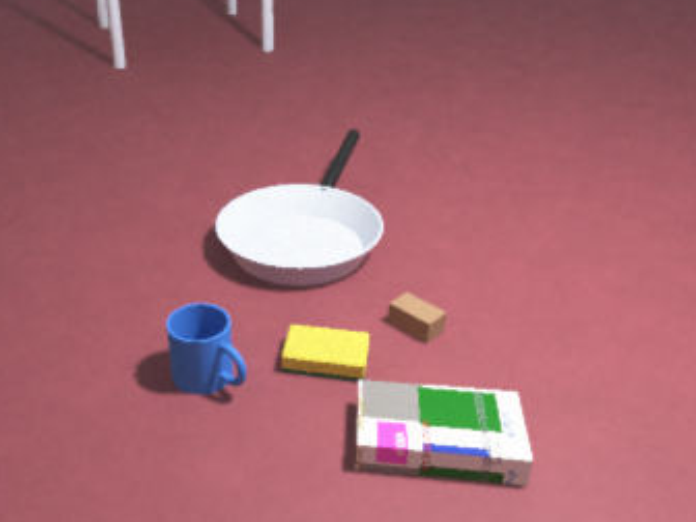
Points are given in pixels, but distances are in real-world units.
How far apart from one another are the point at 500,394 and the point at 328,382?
187 millimetres

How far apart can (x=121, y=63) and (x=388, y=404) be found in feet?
4.290

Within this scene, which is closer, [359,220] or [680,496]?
[680,496]

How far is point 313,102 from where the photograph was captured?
1.636 meters

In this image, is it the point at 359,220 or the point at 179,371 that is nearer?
the point at 179,371

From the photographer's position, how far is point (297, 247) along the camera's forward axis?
113.2 cm

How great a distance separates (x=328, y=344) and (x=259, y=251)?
0.257 metres

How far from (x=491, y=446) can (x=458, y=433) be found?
32mm

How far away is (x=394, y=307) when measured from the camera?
3.210 feet

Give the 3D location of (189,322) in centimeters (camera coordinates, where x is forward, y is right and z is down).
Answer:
(88.9, -18.5, 7.2)

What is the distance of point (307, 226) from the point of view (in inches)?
46.61

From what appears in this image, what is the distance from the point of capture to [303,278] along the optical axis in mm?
1040

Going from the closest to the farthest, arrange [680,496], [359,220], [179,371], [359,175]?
1. [680,496]
2. [179,371]
3. [359,220]
4. [359,175]

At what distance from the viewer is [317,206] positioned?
121.0cm

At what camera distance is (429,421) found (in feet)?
2.637

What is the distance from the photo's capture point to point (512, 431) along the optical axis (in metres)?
0.800

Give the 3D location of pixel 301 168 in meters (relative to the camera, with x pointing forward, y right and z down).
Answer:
(1.363, -0.083, -0.164)

